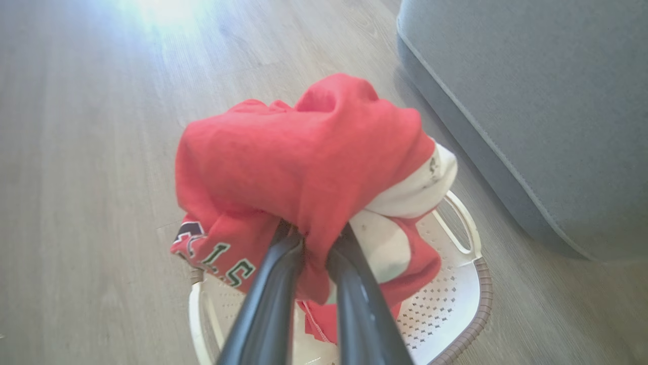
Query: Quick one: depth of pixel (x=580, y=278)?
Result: 43.1 cm
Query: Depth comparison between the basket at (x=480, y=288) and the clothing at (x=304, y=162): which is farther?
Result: the basket
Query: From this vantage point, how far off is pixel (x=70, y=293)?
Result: 36.1 cm
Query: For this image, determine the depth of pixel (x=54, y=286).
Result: 36.3 cm
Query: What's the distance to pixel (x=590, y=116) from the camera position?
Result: 26.3 cm
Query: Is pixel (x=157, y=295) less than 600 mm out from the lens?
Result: yes
